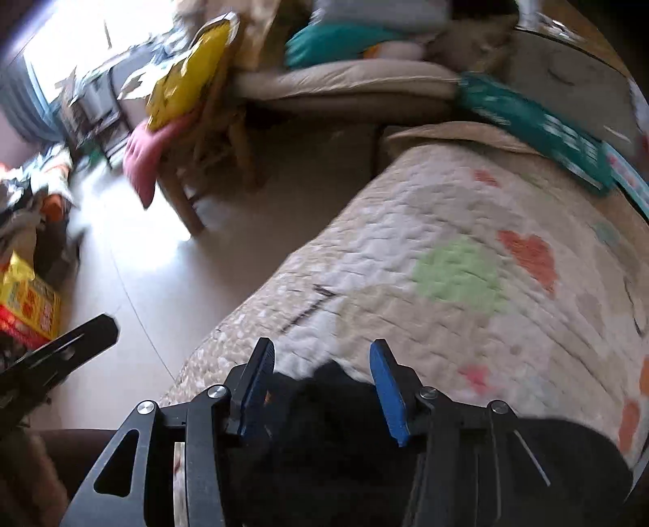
**Tell me how far it is between point 172,107 and the patterned quilt at pixel 458,276. Roughly is fine. Answer in a sentence.**
The estimated distance from the patterned quilt at pixel 458,276 to point 172,107 is 67 cm.

**How distant is point 407,344 from point 474,125? Roughly is fine. Tell me briefly.**
The distance of point 474,125 from point 407,344 is about 37 cm.

**Estimate how far from the lens the patterned quilt at pixel 458,276 is. Roughly is fine. Answer in a sentence.**
From where the picture was taken, the patterned quilt at pixel 458,276 is about 20 cm away.

**ok so point 239,166 and point 153,117, which one is further away from the camera in this shot
Answer in a sentence.**
Of the pair point 239,166 and point 153,117, the one farther out is point 239,166.

**Out of point 172,107 and point 113,333, which is closer in? Answer in a sentence.**
Of point 172,107 and point 113,333, the lower depth value goes to point 113,333.

